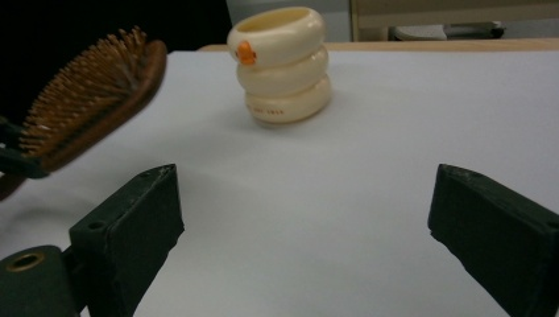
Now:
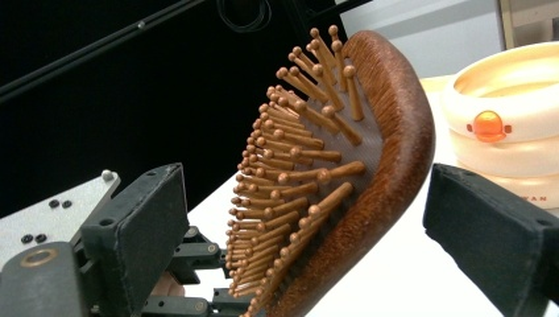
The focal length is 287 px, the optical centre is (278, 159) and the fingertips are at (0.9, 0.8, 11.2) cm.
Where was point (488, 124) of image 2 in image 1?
[244, 51]
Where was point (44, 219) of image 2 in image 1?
out of view
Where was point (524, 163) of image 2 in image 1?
[267, 84]
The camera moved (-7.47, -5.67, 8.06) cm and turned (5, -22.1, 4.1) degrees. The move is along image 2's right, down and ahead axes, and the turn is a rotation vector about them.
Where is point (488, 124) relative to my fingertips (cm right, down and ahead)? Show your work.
In image 1: (244, 51)
Lens distortion: small
With the camera's turn undone = (244, 51) rotated by (-5, 22.1, -4.1) degrees = (349, 75)
Disparity in x = 349 - 488 = -139 px
Pixels from centre = 349 - 278 = 71 px
Depth = (focal length * move right - pixels from centre * move ahead) / disparity = (287 * (-7.47) - 71 * 8.06) / (-139) = (-2143.89 - 572.26) / (-139) = -2716.15 / (-139) = 19.5 cm
Right of the camera ≈ 14.5 cm
Down from the camera ≈ -2.4 cm
From the fingertips = (right, down, depth) - fingertips = (14.5, -2.4, 19.5) - (0.9, 0.8, 11.2) = (13.6, -3.2, 8.3) cm
Between the fingers? no
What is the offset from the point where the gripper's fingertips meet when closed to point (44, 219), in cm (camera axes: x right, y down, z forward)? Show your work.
In image 1: out of view, so can't triangulate
Depth by eye ≈ 15.5 cm
Right of the camera ≈ -12.8 cm
Down from the camera ≈ 3.3 cm
From the fingertips = (right, down, depth) - fingertips = (-12.8, 3.3, 15.5) - (0.9, 0.8, 11.2) = (-13.7, 2.5, 4.3) cm
Between the fingers? no
